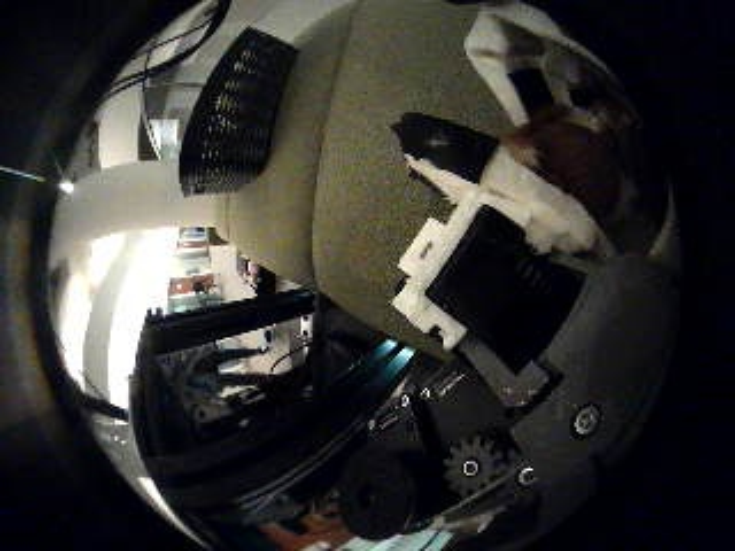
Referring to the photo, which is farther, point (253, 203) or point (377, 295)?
point (253, 203)

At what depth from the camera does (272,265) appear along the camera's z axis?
0.285m

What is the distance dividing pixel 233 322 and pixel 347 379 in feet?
0.715

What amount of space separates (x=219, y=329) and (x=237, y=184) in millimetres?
303

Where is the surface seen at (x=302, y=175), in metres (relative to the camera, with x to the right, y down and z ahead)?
(-0.079, -0.118, 0.192)

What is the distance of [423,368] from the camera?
0.238 m

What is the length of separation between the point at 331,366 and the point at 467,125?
480 millimetres

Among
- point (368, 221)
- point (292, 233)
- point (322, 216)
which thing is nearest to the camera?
point (368, 221)

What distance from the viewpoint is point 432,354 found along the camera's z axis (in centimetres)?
12.9

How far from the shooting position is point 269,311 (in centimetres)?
29.8

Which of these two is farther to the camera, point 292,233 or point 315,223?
point 292,233

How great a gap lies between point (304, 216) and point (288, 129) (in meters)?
0.150

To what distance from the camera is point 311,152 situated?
0.583 ft

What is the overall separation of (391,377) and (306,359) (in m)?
0.341

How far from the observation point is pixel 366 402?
0.148 meters

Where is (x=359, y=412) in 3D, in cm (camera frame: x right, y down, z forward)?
(-0.6, 13.8, 13.9)

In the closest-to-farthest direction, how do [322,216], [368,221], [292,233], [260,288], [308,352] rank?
[368,221] < [322,216] < [292,233] < [308,352] < [260,288]

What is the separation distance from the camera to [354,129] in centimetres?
13.2

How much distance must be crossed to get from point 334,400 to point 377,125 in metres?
0.249

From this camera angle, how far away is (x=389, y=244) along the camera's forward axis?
0.432 feet

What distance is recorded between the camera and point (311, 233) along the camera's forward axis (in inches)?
7.95

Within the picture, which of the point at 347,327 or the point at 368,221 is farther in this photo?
the point at 347,327

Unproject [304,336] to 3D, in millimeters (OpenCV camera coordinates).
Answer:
(-160, 170, 420)
